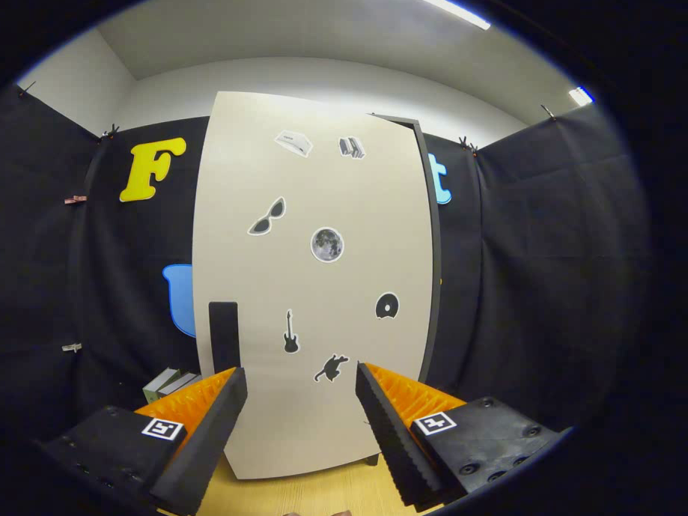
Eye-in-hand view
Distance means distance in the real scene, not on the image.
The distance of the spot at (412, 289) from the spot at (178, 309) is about 69.2 centimeters.
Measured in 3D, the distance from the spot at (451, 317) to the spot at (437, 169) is 84.5 centimeters.
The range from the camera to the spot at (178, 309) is 63.5 centimeters.
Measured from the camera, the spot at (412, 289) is 38.3 centimeters away.
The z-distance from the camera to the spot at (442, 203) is 111.9 centimeters.
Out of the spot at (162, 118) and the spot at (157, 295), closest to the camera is the spot at (157, 295).
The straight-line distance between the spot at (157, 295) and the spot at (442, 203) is 128.0 centimeters.
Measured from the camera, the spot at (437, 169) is 112.6 centimeters away.
